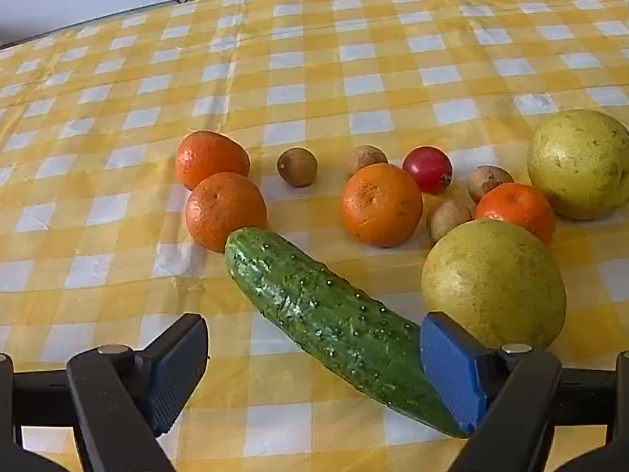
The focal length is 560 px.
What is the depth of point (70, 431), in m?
0.245
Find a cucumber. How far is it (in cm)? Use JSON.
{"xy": [362, 341], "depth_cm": 23.2}
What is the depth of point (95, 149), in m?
0.437
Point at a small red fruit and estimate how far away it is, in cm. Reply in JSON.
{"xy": [428, 166], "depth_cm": 33.1}
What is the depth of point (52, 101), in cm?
51.9
